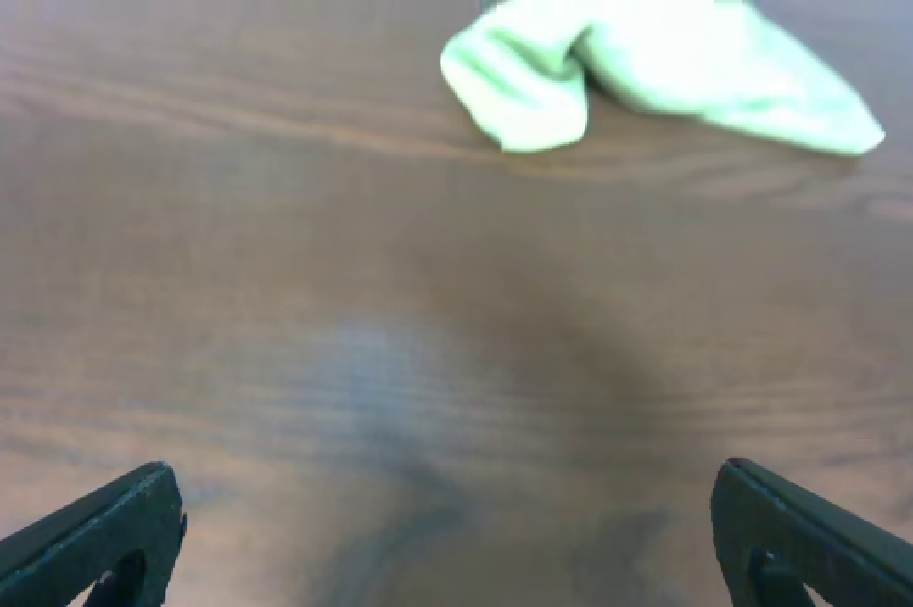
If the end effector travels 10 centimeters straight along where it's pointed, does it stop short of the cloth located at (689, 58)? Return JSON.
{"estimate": true}
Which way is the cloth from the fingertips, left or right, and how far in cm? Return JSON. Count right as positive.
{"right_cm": 16}
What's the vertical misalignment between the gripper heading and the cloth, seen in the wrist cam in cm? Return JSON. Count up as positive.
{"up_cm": 7}
